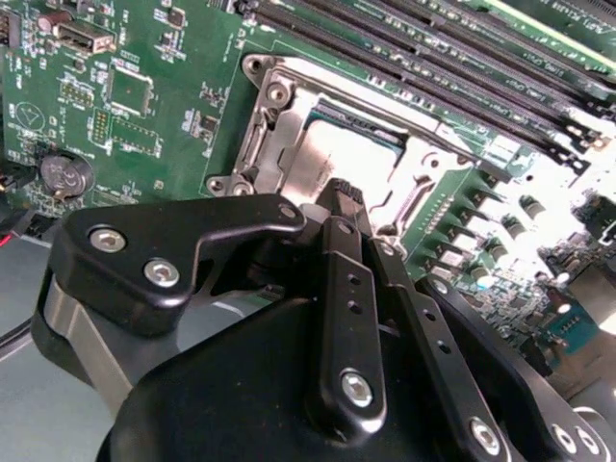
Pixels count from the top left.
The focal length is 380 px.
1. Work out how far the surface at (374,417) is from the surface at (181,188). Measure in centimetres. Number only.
14.5
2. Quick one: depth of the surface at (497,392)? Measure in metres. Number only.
0.094
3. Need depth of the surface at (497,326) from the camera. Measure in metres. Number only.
0.215
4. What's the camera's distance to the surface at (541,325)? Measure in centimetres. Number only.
21.2
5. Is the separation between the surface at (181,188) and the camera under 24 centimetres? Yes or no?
yes
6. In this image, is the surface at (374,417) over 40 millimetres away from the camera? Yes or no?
yes
